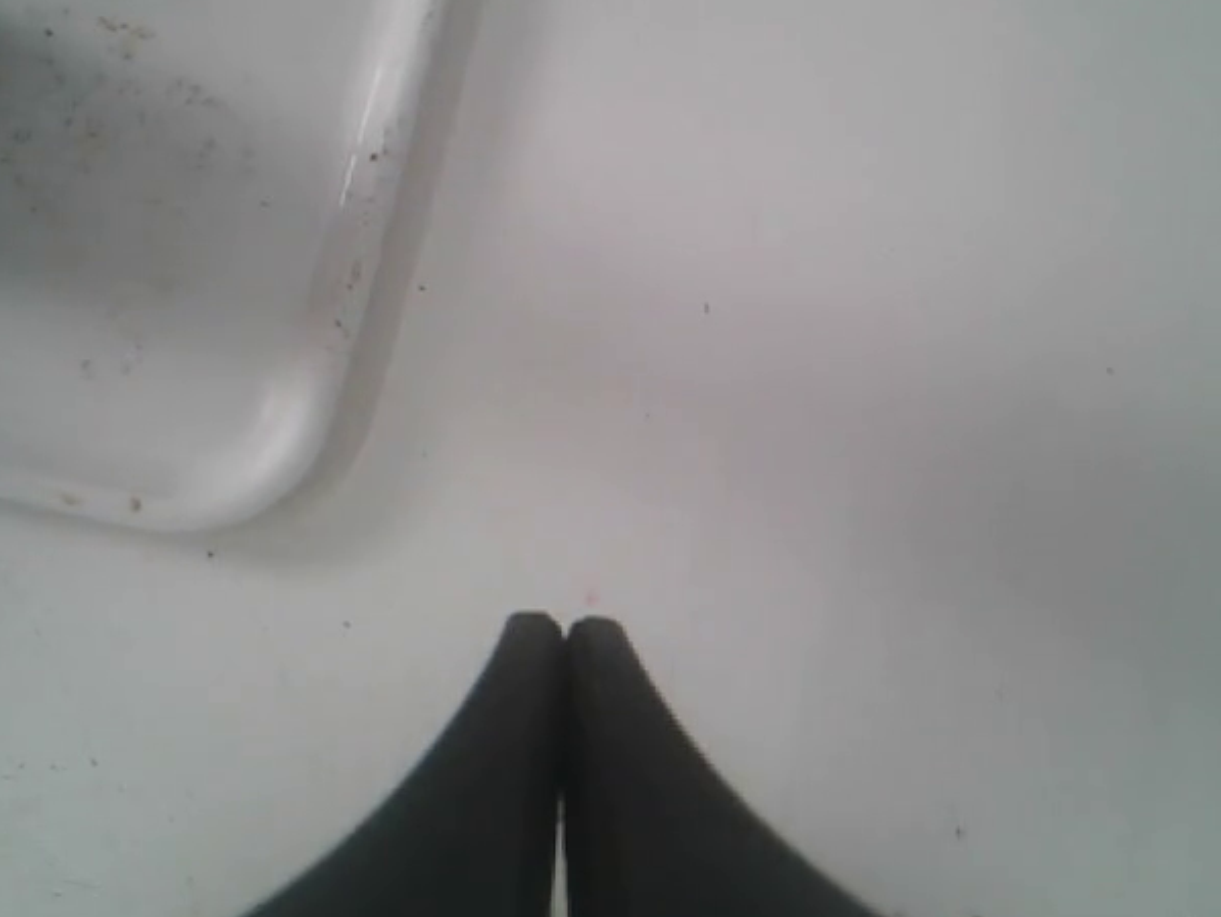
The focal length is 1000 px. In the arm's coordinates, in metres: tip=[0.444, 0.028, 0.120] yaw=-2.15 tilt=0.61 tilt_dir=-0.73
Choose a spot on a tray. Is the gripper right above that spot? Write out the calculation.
Tray: pixel (156, 166)
Going straight down, the gripper lands at: (498, 691)
Offset right in the picture ≈ -0.088 m
Offset up in the picture ≈ 0.123 m
Picture right, in the arm's axes = (cos(yaw), sin(yaw)) = (cos(-2.15), sin(-2.15)) = (-0.547, -0.837)
Picture up, in the arm's axes = (-sin(yaw), cos(yaw)) = (0.837, -0.547)
Move = offset right × picture right + offset up × picture up = -0.088 × (-0.547, -0.837) + 0.123 × (0.837, -0.547) = (0.151, 0.006) m
Target = tip + move = (0.444, 0.028) + (0.151, 0.006) = (0.595, 0.034) m
Length of the move = √(0.151² + 0.006²) = 0.151 m
Lined up (within 0.02 m)? 0.151 ≥ 0.02, so no
